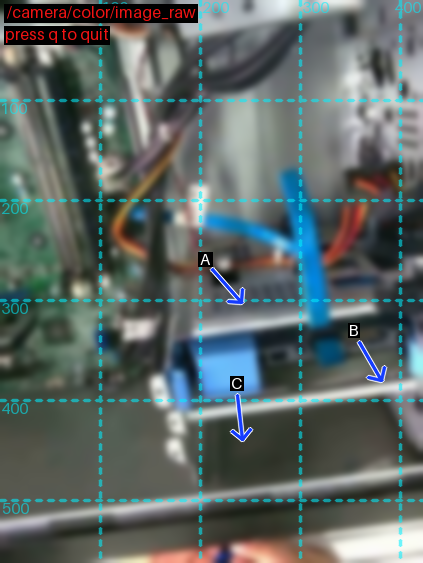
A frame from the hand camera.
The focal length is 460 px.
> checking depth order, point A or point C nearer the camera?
point A
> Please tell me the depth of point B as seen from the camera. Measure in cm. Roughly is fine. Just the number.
21
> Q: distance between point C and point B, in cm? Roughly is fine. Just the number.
10
